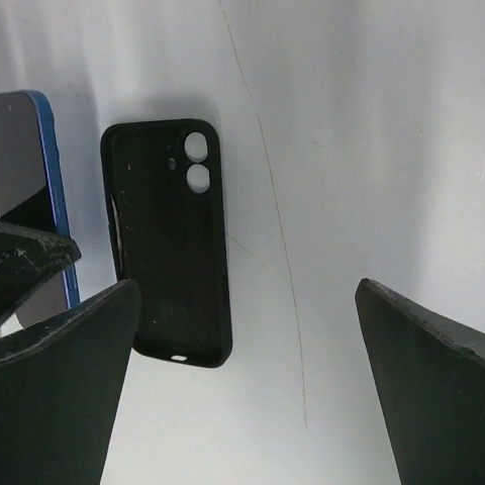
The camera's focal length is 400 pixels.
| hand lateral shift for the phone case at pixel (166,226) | 5 cm to the left. |
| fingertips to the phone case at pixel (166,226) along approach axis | 8 cm. |
